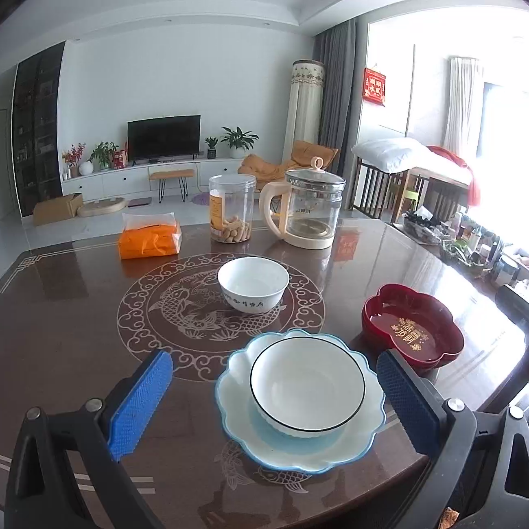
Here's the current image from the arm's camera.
In this photo, of the dark red lobed plate seen at (411, 322) and the orange tissue pack seen at (148, 236), the more distant one is the orange tissue pack.
A grasp on the plain white bowl seen at (252, 283) requires a jaw opening of about 4.1 in.
From where the picture was taken, the plain white bowl seen at (252, 283) is about 16.5 in away.
